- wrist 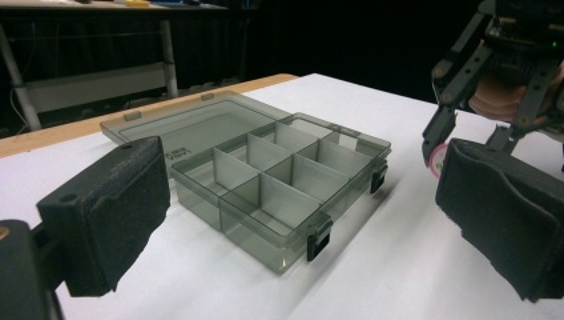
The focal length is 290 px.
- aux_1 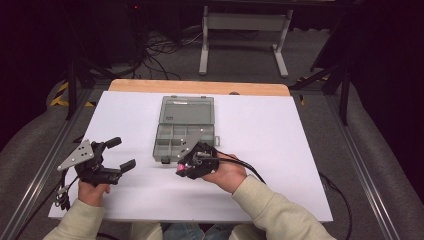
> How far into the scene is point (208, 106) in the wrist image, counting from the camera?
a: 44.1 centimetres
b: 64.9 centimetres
a
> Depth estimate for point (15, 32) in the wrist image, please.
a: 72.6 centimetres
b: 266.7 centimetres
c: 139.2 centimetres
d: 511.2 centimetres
c
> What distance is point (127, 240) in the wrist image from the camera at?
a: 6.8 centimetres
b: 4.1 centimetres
a
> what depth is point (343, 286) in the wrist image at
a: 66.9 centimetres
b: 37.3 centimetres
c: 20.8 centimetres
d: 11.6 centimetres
c
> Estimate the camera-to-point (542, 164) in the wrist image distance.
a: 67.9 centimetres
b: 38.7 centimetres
b
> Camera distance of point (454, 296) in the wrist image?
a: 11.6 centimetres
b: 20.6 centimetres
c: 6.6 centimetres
b
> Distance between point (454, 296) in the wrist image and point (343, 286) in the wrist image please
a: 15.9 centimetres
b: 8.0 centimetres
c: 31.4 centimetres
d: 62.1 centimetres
b
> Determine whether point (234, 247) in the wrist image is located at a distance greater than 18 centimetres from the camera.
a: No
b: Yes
b
